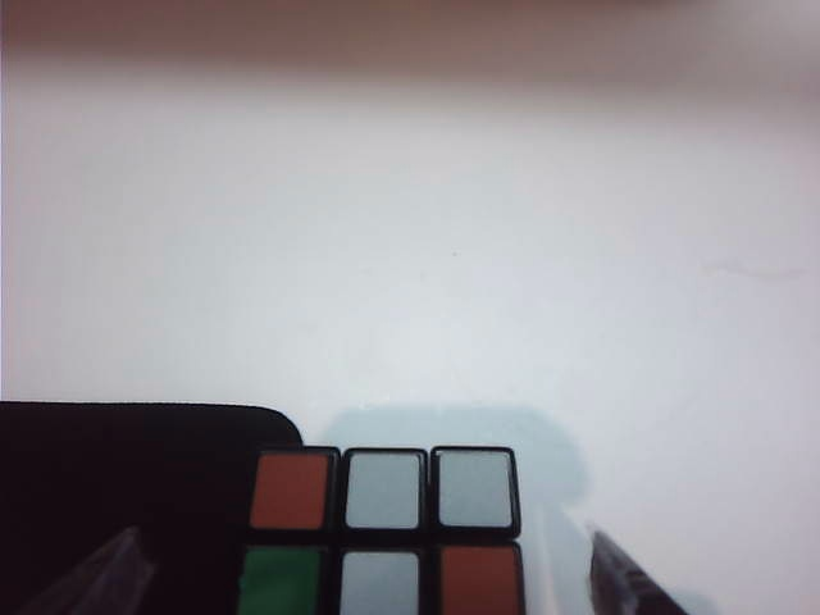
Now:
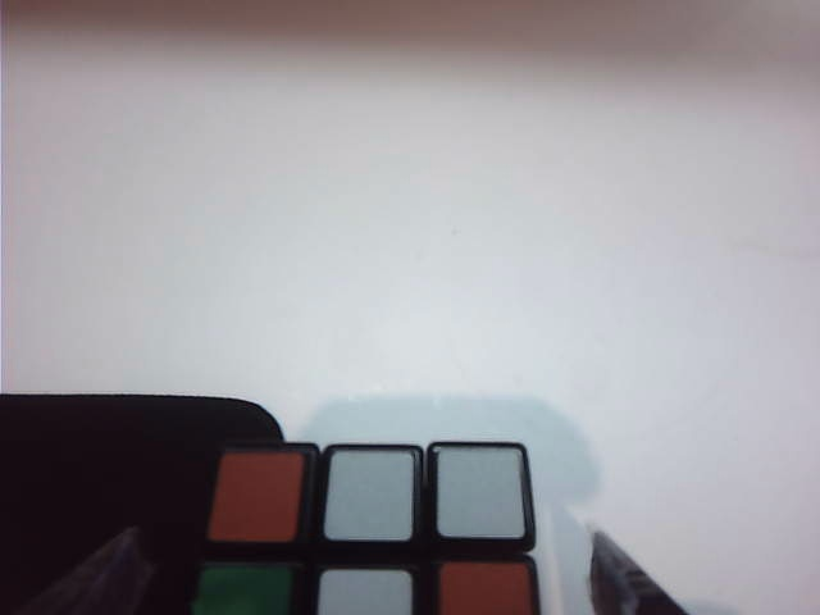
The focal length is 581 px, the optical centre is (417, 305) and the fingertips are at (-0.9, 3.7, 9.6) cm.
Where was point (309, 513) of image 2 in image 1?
[333, 505]
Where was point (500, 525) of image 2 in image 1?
[491, 516]
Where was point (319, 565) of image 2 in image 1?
[342, 548]
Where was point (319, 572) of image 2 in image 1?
[342, 554]
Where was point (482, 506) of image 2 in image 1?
[476, 500]
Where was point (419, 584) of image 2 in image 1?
[424, 565]
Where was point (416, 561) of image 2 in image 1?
[421, 545]
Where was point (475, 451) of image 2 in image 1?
[471, 454]
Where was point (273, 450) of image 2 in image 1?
[302, 452]
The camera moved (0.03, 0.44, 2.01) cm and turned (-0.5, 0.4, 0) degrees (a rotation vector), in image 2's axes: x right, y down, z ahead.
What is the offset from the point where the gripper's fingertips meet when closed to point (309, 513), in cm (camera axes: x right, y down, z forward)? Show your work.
Match in image 1: (333, 505)
Lens distortion: small
Corrected for the turn = (333, 505) rotated by (0.5, -0.4, 0) degrees = (329, 500)
Shift in x = 329 - 309 = 20 px
Pixels from centre = 329 - 417 = -88 px
Depth = (focal length * move right - pixels from centre * move ahead) / shift = (581 * 0.03 - (-88) * 2.01) / 20 = (17.43 - (-176.88)) / 20 = 194.31 / 20 = 9.7 cm
Right of the camera = (x - centre x) * depth / focal length = (309 - 417) * 9.7 / 581 = -1.8 cm
Down from the camera = (y - centre y) * depth / focal length = (513 - 305) * 9.7 / 581 = 3.5 cm
Offset = (right, down, depth) - fingertips = (-1.8, 3.5, 9.7) - (-0.9, 3.7, 9.6) = (-0.9, -0.2, 0.1) cm
Between the fingers? yes
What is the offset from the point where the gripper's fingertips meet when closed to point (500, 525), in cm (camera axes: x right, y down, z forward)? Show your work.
Match in image 1: (491, 516)
Lens distortion: small
Corrected for the turn = (491, 516) rotated by (0.5, -0.4, 0) degrees = (487, 510)
Shift in y = 510 - 525 = -15 px
Pixels from centre = 510 - 305 = 205 px
Depth = (focal length * move down - pixels from centre * move ahead) / shift = (581 * 0.44 - 205 * 2.01) / (-15) = (255.64 - 412.05) / (-15) = -156.41 / (-15) = 10.4 cm
Right of the camera = (x - centre x) * depth / focal length = (500 - 417) * 10.4 / 581 = 1.5 cm
Down from the camera = (y - centre y) * depth / focal length = (525 - 305) * 10.4 / 581 = 3.9 cm
Offset = (right, down, depth) - fingertips = (1.5, 3.9, 10.4) - (-0.9, 3.7, 9.6) = (2.4, 0.2, 0.8) cm
Between the fingers? maybe
